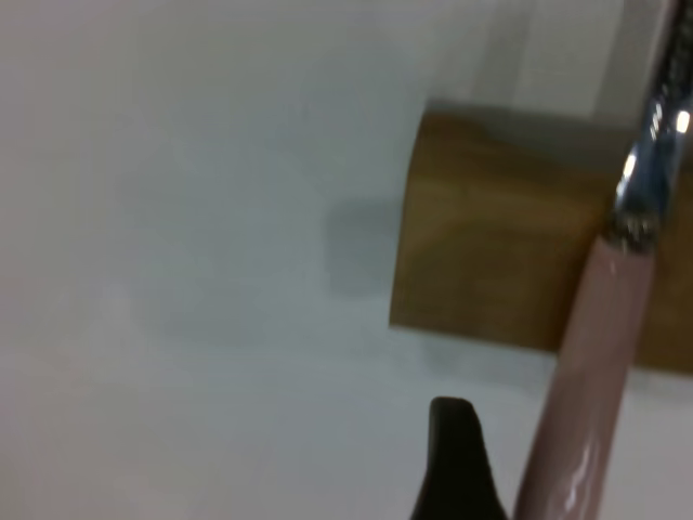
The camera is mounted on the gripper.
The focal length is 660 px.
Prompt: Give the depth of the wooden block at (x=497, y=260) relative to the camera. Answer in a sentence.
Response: The wooden block at (x=497, y=260) has a depth from the camera of 117 millimetres.

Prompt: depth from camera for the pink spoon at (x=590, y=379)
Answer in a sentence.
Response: The estimated depth of the pink spoon at (x=590, y=379) from the camera is 112 millimetres.

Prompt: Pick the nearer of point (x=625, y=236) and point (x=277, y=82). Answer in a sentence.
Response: The nearer to the camera, of point (x=625, y=236) and point (x=277, y=82), is point (x=625, y=236).

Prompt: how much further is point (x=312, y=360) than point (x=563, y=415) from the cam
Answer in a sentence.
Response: From the viewpoint, point (x=312, y=360) is farther than point (x=563, y=415) by approximately 66 millimetres.

